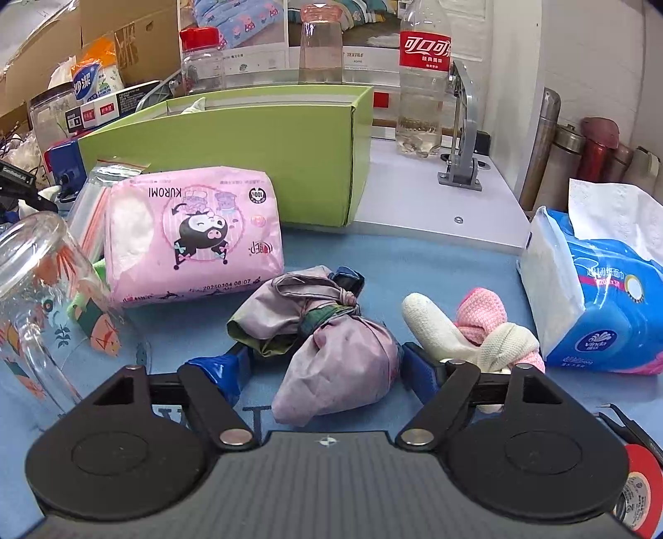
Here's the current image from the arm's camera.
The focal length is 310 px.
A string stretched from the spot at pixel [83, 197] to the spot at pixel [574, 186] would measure 393 mm.
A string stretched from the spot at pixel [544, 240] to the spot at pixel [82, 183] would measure 519 mm.
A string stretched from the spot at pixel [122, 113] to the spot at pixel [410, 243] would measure 462 mm.
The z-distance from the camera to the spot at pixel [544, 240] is 163 mm.
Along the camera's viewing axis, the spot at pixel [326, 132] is 182 mm out.
